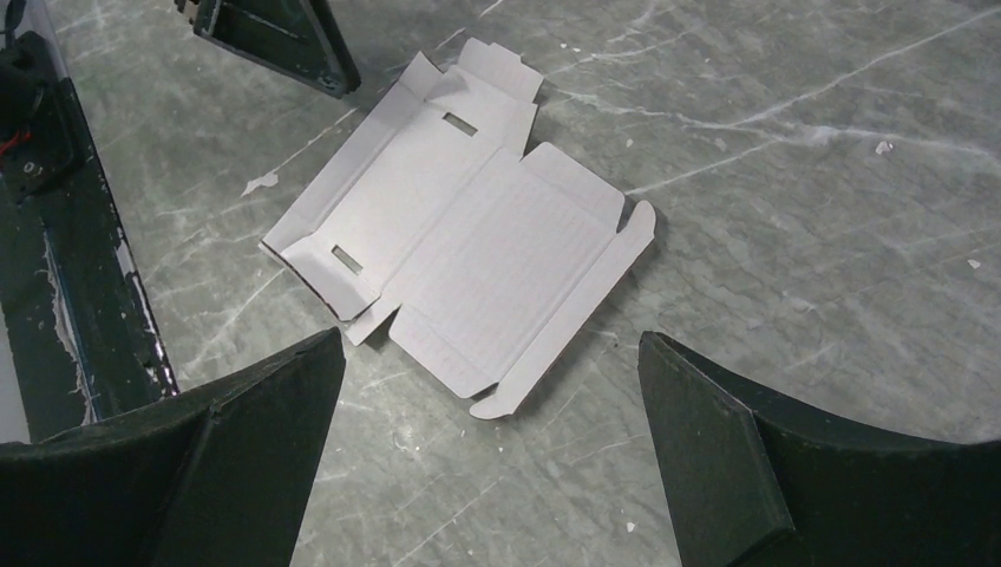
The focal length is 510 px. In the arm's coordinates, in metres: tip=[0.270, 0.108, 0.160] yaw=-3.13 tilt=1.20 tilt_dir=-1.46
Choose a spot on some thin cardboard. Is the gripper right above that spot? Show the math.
Thin cardboard: at (443, 230)
Where the gripper would land: (565, 397)
Offset right in the image ≈ -0.078 m
Offset up in the image ≈ 0.109 m
Image right, in the arm's axes = (cos(yaw), sin(yaw)) = (cos(-3.13), sin(-3.13)) = (-1.000, -0.012)
Image up, in the arm's axes = (-sin(yaw), cos(yaw)) = (0.012, -1.000)
Move = offset right × image right + offset up × image up = -0.078 × (-1.000, -0.012) + 0.109 × (0.012, -1.000) = (0.079, -0.108) m
Target = tip + move = (0.270, 0.108) + (0.079, -0.108) = (0.349, 0.000) m
Length of the move = √(0.079² + (-0.108)²) = 0.134 m
Lined up (within 0.02 m)? 0.134 ≥ 0.02, so no
